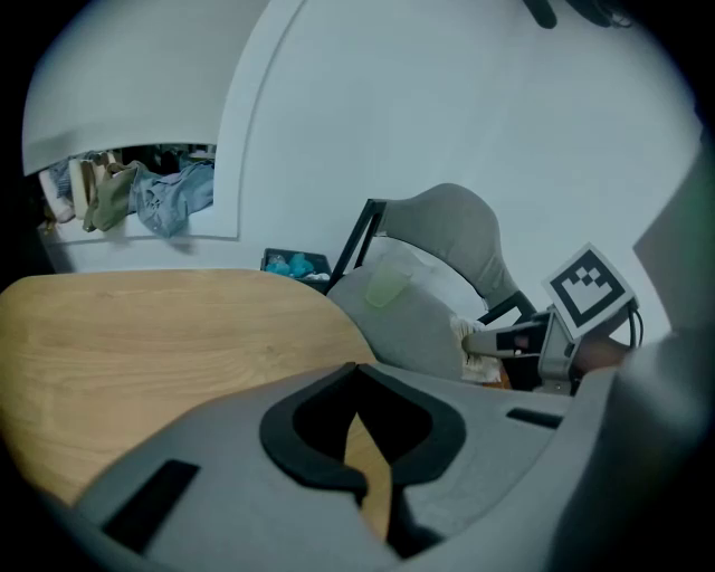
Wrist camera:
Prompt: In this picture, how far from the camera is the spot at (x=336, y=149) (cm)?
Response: approximately 53.4 centimetres

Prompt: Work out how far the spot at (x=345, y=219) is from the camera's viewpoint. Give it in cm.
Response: approximately 75.6 centimetres

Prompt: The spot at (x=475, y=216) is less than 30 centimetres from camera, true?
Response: no

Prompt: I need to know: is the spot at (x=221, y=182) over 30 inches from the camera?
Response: no

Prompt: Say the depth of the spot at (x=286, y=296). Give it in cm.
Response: approximately 28.6 centimetres

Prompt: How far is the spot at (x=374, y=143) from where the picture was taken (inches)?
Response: approximately 22.2 inches

